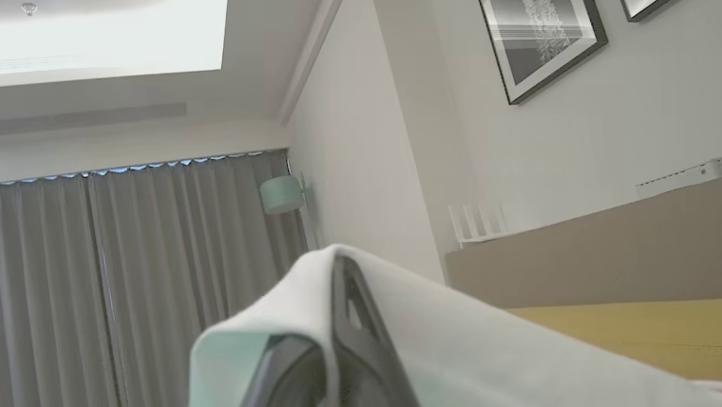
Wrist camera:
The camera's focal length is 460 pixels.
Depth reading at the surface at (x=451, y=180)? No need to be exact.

It's roughly 2.0 metres from the lens.

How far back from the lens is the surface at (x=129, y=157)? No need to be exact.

3.4 metres, roughly.

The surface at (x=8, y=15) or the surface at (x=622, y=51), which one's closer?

The surface at (x=622, y=51), it seems.

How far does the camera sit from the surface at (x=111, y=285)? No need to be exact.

3.1 metres.

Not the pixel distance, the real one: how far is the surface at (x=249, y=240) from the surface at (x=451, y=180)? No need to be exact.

Looks like 2.1 metres.

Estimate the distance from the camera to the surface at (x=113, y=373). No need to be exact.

The depth is 3.0 metres.

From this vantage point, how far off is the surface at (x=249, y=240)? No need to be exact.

Roughly 3.6 metres from the viewpoint.

